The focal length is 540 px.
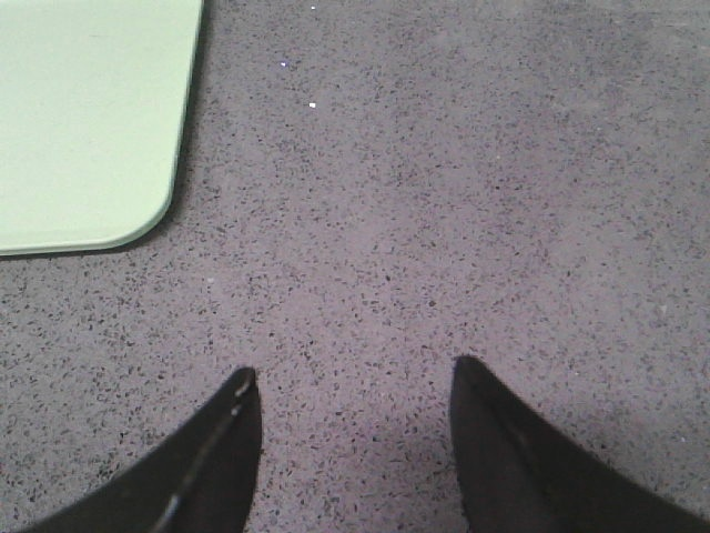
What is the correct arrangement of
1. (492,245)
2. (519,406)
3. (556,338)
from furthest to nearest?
1. (492,245)
2. (556,338)
3. (519,406)

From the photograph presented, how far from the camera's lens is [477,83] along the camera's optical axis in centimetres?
37.2

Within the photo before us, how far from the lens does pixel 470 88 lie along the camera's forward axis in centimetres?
36.9

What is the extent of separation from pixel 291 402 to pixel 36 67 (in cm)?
31.7

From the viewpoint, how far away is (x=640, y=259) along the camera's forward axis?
0.947ft

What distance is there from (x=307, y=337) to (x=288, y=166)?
0.12m

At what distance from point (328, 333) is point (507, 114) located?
0.620 ft

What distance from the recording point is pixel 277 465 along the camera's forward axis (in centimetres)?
23.8

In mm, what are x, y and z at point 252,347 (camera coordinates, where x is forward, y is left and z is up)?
(270, 49, -46)

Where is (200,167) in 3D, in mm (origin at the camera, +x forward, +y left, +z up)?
(339, 94, 54)

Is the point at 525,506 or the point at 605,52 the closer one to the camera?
the point at 525,506

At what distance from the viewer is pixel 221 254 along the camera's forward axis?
0.30m

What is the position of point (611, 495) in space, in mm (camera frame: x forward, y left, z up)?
(66, -31, -29)

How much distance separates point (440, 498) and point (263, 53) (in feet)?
1.04

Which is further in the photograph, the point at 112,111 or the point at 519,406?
the point at 112,111

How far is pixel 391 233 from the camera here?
30.5 centimetres

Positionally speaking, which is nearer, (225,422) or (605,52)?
(225,422)

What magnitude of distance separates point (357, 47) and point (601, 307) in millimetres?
248

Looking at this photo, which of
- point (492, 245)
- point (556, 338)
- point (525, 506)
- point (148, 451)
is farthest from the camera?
point (492, 245)

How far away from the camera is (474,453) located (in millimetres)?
96

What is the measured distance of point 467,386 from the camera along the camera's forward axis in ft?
0.33

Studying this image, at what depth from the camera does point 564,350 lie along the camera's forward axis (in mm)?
262

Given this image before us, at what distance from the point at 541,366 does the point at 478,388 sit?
17.6cm
